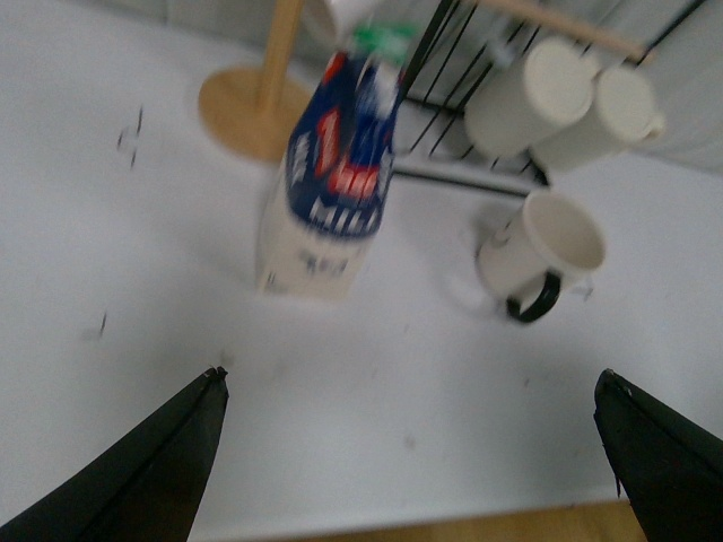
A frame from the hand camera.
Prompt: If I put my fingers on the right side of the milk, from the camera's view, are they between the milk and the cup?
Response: yes

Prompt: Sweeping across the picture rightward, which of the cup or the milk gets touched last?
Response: the cup

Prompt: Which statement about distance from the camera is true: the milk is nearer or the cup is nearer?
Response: the milk is nearer

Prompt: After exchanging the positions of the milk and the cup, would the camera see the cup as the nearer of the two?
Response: yes

